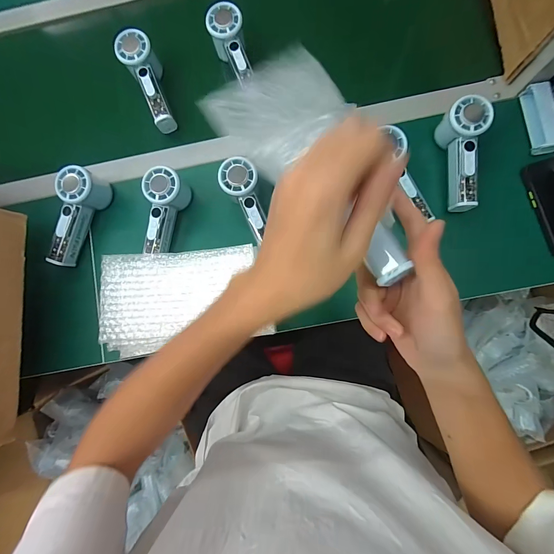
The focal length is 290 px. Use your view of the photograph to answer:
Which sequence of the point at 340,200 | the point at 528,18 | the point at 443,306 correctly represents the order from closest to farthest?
1. the point at 340,200
2. the point at 443,306
3. the point at 528,18

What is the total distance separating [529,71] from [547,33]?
4.7 centimetres

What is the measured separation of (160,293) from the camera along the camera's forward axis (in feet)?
1.367

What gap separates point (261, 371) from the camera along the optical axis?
0.580 metres

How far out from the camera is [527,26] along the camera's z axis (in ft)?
1.365

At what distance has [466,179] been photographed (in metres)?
0.418

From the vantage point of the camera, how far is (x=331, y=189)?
161mm

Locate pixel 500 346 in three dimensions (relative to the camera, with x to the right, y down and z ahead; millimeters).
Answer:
(596, 186, 777)

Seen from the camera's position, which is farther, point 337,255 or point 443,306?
point 443,306

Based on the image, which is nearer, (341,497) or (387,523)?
(387,523)

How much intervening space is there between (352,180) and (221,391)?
0.496 metres

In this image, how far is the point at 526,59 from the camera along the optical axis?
1.389ft

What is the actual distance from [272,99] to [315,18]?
0.595 m

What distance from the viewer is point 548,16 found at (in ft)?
1.253

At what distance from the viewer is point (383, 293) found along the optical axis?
0.264 metres

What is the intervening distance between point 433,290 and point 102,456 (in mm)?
316

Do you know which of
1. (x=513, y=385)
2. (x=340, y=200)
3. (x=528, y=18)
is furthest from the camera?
(x=513, y=385)

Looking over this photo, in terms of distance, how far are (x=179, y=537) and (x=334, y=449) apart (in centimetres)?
18.5

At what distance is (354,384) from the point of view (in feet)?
1.633

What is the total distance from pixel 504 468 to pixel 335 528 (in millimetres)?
162

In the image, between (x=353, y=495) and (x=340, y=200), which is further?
(x=353, y=495)

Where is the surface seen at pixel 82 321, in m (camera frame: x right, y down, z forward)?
(-0.354, 0.080, 0.532)

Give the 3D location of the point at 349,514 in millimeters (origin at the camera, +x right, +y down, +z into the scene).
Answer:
(62, 201, 247)
